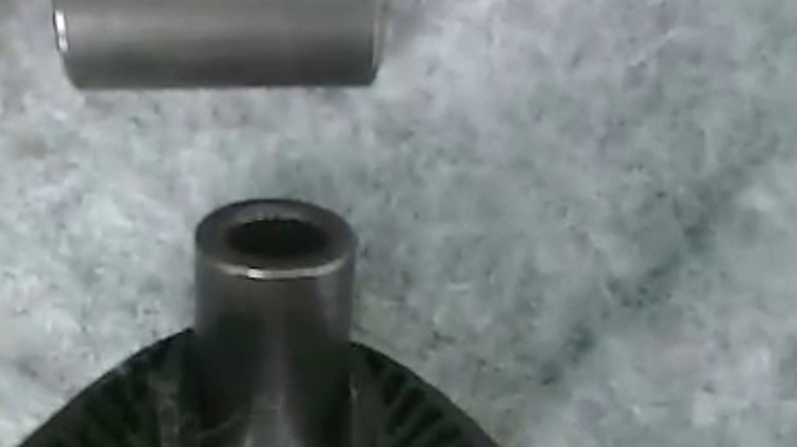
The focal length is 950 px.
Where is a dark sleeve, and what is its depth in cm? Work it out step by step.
Position in the image: (272, 318)
Edges: (198, 359), (348, 359)
Size in the image = 348 - 198 = 150 px
Real size ≈ 1.7 cm
Depth = focal length × real size / size in the image = 950 × 1.7 / 150 = 10.8 cm
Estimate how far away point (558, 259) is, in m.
0.13
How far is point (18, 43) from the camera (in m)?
0.12
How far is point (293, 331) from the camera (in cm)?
10.4
